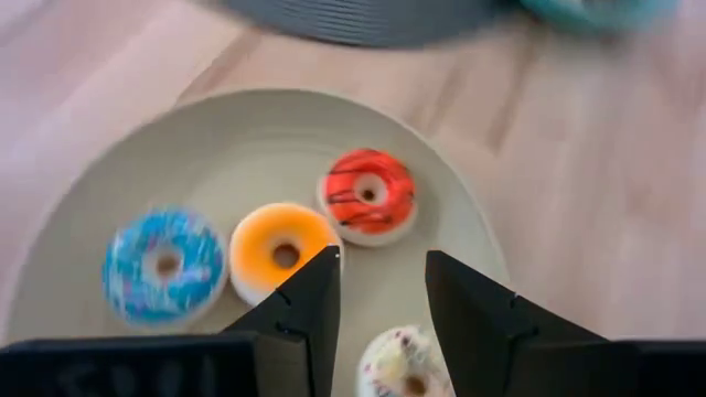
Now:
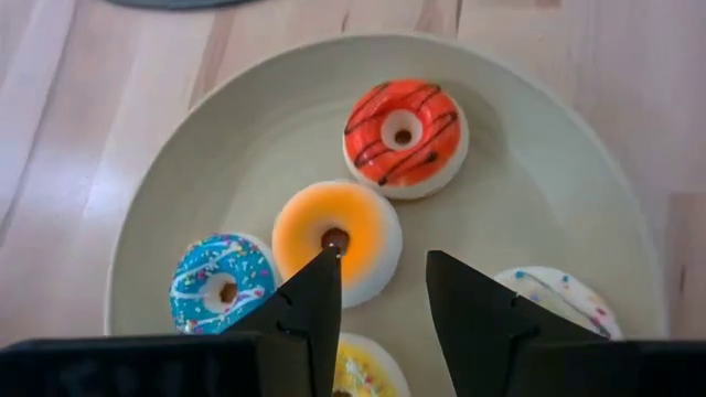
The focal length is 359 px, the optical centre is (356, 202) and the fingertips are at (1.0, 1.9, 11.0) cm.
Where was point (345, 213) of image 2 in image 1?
[302, 236]
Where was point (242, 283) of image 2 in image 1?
[191, 265]
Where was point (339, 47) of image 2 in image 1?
[343, 107]
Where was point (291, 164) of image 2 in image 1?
[261, 178]
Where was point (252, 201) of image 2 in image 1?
[215, 196]
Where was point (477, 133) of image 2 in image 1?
[421, 216]
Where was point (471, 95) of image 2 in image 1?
[427, 186]
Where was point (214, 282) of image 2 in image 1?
[159, 255]
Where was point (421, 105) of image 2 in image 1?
[392, 178]
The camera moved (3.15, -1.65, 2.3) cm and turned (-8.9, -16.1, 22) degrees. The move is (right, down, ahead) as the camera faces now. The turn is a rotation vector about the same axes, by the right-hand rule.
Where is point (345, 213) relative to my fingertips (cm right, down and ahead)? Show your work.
Same point in image 1: (302, 236)
Lens distortion: small
Corrected for the turn = (302, 236) rotated by (8.9, 16.1, -22) degrees = (407, 180)
Disparity in x = 407 - 345 = 62 px
Pixels from centre = 407 - 356 = 51 px
Depth = (focal length · move right - pixels from centre · move ahead) / disparity = (359 · 3.15 - 51 · 2.3) / 62 = (1130.85 - 117.3) / 62 = 1013.55 / 62 = 16.3 cm
Right of the camera = (x - centre x) · depth / focal length = (345 - 356) · 16.3 / 359 = -0.5 cm
Down from the camera = (y - centre y) · depth / focal length = (213 - 202) · 16.3 / 359 = 0.5 cm
From the fingertips = (right, down, depth) - fingertips = (-0.5, 0.5, 16.3) - (1.0, 1.9, 11.0) = (-1.5, -1.4, 5.3) cm
If I closed now, would that point be between the fingertips? no
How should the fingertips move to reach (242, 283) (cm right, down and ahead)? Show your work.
Same point in image 1: (191, 265)
Lens distortion: small
Corrected for the turn = (191, 265) rotated by (8.9, 16.1, -22) degrees = (323, 241)
Disparity in x = 323 - 242 = 81 px
Pixels from centre = 323 - 356 = -33 px
Depth = (focal length · move right - pixels from centre · move ahead) / disparity = (359 · 3.15 - (-33) · 2.3) / 81 = (1130.85 - (-75.9)) / 81 = 1206.75 / 81 = 14.9 cm
Right of the camera = (x - centre x) · depth / focal length = (242 - 356) · 14.9 / 359 = -4.7 cm
Down from the camera = (y - centre y) · depth / focal length = (283 - 202) · 14.9 / 359 = 3.4 cm
From the fingertips = (right, down, depth) - fingertips = (-4.7, 3.4, 14.9) - (1.0, 1.9, 11.0) = (-5.7, 1.5, 3.9) cm
If I closed now, would that point be between the fingertips? no
